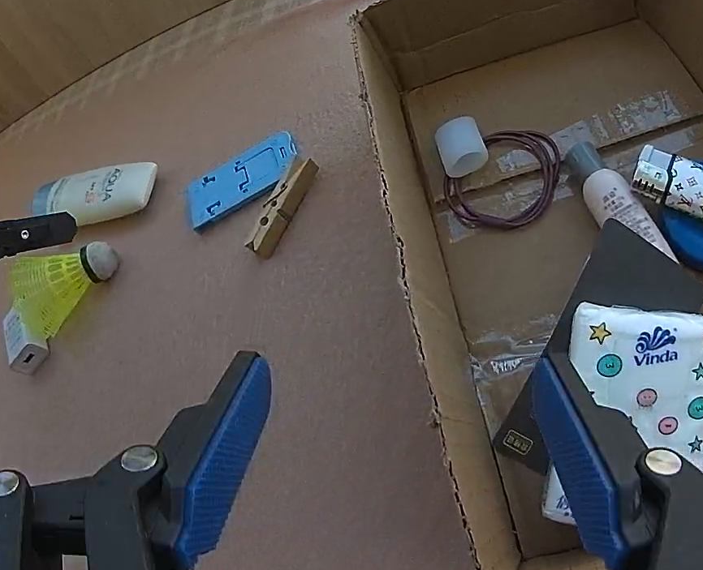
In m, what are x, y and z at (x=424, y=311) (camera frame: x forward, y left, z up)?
(0.165, -0.024, -0.009)

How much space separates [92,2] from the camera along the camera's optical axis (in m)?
0.402

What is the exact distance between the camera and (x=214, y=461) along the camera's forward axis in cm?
8.3

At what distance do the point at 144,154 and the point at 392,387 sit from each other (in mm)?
272

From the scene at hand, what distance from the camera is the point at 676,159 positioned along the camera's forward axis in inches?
6.52

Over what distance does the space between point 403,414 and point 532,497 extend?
0.065 m

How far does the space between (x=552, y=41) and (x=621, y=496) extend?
0.816 feet

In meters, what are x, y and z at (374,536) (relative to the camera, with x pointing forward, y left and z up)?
(0.195, -0.008, -0.108)

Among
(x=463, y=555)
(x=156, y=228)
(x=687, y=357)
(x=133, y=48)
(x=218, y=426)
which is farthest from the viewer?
(x=133, y=48)

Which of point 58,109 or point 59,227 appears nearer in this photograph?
point 59,227

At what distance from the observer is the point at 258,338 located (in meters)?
0.253

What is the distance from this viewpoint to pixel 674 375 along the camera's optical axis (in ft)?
0.435

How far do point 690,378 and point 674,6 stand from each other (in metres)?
0.187

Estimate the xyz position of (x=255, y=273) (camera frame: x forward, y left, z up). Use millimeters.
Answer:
(269, 52, 6)

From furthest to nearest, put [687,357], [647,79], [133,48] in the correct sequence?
[133,48] > [647,79] > [687,357]

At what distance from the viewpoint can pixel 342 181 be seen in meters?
0.268

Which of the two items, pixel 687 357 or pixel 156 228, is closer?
pixel 687 357

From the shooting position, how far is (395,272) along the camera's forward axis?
235mm

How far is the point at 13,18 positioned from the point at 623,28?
588mm

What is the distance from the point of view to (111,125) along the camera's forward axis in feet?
1.325

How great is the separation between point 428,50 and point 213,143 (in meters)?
0.161

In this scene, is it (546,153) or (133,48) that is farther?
(133,48)

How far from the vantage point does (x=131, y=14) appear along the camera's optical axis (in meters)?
0.417
